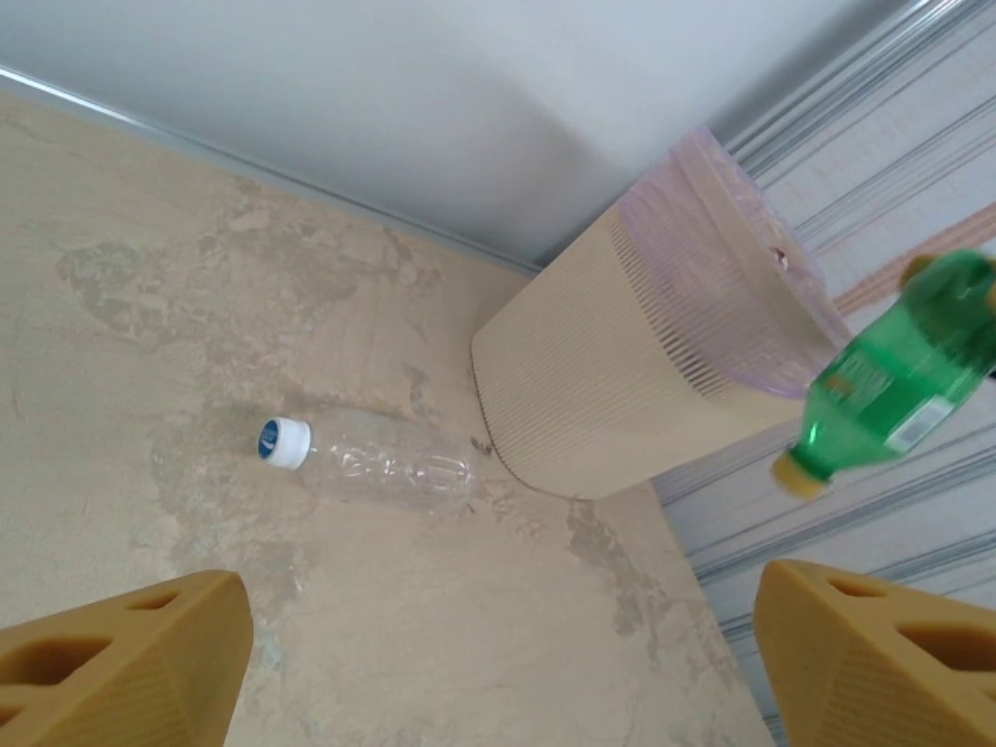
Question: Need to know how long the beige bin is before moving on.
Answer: 37.3 centimeters, roughly.

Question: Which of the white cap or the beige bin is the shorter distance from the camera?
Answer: Pretty sure it's the white cap.

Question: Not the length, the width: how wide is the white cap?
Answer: Just about 3.2 centimeters.

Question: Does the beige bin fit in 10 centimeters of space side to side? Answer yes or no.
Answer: No

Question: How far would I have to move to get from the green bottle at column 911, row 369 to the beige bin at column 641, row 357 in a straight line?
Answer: 19.1 centimeters

